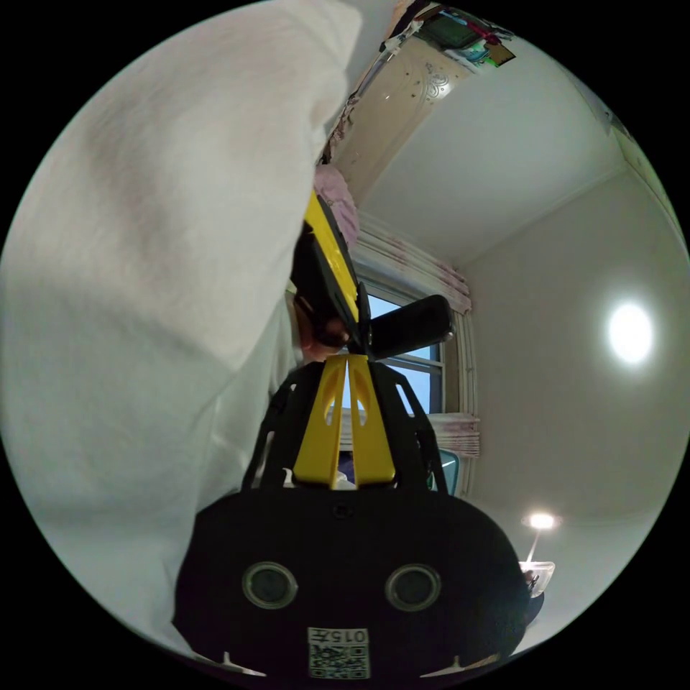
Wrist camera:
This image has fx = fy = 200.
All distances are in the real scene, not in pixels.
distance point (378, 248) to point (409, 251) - 2.1 feet.
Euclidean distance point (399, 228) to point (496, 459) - 13.1 feet.
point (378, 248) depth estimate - 8.7 feet.
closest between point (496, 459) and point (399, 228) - Point (496, 459).
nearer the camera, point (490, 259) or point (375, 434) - Point (375, 434).
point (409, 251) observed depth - 9.6 feet.
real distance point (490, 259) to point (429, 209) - 4.8 feet.
